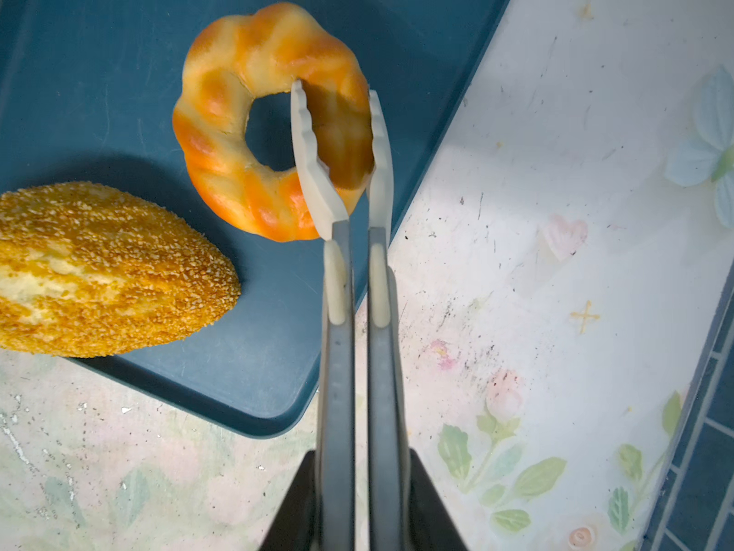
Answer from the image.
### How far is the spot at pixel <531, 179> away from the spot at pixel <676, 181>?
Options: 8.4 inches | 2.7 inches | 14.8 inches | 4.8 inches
4.8 inches

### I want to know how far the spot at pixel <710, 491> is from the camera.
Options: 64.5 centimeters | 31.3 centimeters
31.3 centimeters

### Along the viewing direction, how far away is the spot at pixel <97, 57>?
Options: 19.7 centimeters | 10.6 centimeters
19.7 centimeters

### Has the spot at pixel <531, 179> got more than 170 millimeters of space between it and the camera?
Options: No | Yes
Yes

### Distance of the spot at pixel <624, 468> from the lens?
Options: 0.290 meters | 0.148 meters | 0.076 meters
0.290 meters

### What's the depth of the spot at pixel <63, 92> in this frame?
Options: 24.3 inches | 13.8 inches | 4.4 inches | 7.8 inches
7.8 inches

